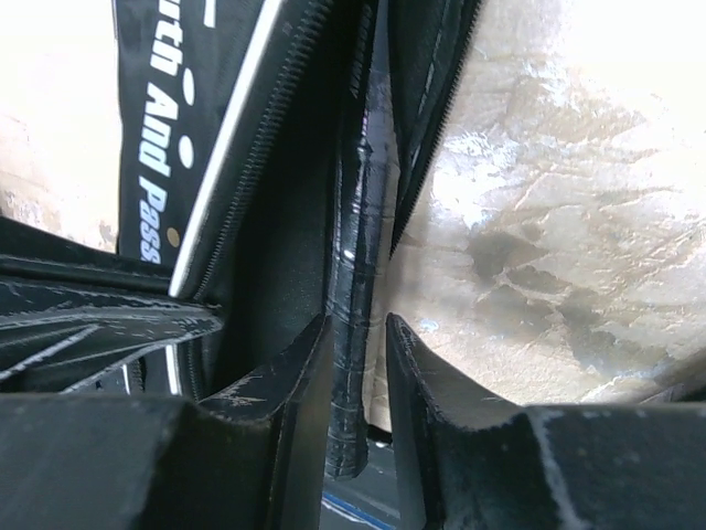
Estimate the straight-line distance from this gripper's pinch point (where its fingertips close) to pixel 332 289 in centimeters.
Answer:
3.8

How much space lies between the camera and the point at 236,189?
145 mm

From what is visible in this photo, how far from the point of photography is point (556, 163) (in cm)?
14.3

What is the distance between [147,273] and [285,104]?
7.1 cm

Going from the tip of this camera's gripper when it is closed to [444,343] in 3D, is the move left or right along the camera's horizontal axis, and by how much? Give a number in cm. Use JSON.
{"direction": "right", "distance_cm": 3.8}

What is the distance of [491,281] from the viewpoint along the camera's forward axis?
0.556ft

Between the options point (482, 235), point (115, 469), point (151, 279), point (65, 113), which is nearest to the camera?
point (115, 469)

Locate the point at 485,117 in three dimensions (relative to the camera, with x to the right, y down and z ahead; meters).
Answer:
(0.043, -0.053, 0.149)

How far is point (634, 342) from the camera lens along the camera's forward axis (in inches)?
5.91

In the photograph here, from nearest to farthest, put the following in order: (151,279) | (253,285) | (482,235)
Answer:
1. (151,279)
2. (482,235)
3. (253,285)

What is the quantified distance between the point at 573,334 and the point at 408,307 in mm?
67

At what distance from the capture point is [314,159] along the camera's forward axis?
174mm

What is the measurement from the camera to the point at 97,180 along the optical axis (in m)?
0.285

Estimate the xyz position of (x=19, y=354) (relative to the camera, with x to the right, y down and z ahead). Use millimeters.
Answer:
(-105, 25, 131)

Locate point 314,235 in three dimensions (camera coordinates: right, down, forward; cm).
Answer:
(-2.0, -1.6, 19.0)

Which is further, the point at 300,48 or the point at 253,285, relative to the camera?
the point at 253,285

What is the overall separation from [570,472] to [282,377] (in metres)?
0.067

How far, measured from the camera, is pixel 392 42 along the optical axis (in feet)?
0.489

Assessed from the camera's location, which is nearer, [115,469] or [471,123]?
[115,469]

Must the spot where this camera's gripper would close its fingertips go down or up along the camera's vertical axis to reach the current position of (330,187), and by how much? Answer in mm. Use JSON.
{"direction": "up", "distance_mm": 52}

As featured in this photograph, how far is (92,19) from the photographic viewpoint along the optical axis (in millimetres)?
232

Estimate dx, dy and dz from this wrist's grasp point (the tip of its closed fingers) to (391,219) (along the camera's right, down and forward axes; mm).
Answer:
(13, -39, 22)

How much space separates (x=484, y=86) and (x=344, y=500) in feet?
0.783

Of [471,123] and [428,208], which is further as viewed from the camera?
[428,208]

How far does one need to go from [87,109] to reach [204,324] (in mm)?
200

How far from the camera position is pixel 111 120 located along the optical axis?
255mm

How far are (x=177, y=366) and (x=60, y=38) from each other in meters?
0.222
